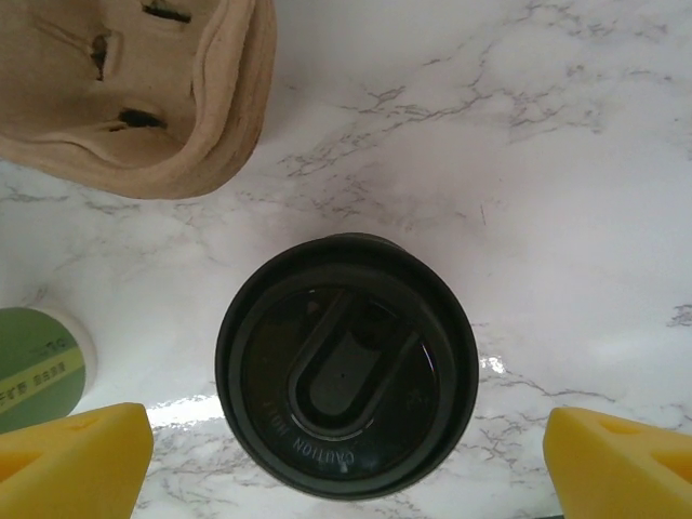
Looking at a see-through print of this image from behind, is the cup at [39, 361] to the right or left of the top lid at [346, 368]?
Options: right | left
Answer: right
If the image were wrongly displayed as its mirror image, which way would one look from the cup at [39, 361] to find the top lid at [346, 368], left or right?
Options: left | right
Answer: left
